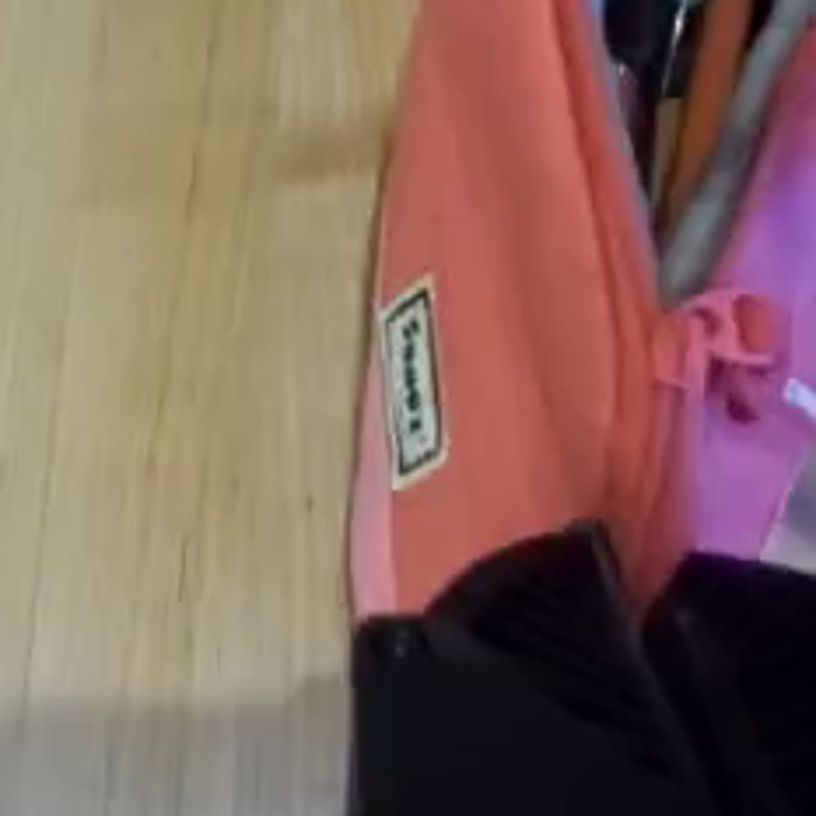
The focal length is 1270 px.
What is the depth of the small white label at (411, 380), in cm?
22.0
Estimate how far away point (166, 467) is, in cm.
28.4
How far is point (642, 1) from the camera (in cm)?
27.7
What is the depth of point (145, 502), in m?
0.281
